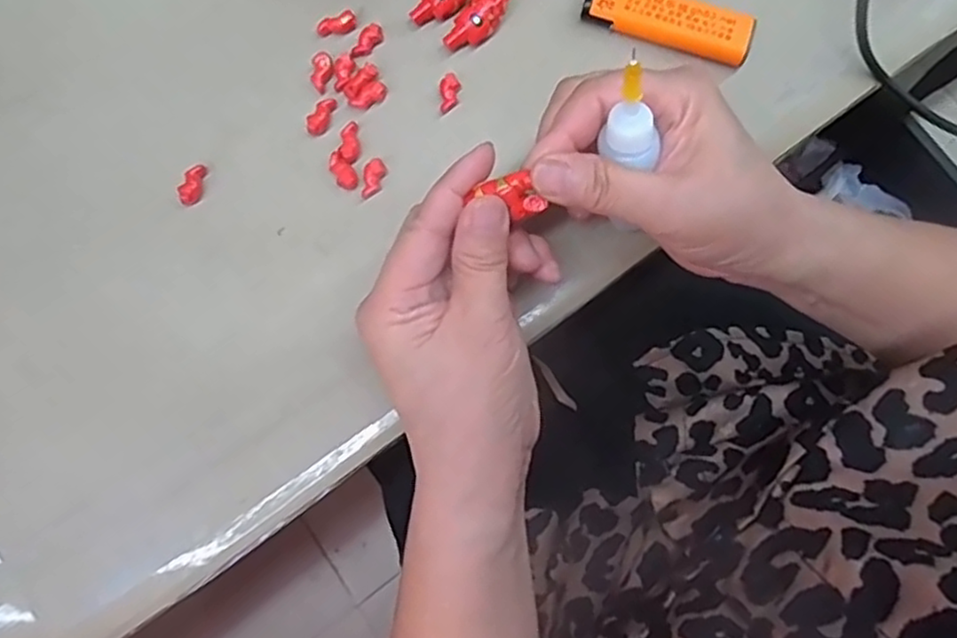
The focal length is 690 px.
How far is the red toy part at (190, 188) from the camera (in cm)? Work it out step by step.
Edge pixels: (203, 164), (183, 205)
Actual span ≈ 2.1 cm
Apparent span = √((203 − 183)² + (205 − 164)²) = 46 px
Distance from the camera = focal length × actual span ÷ apparent span = 690 × 2.1 ÷ 46 = 31.5 cm
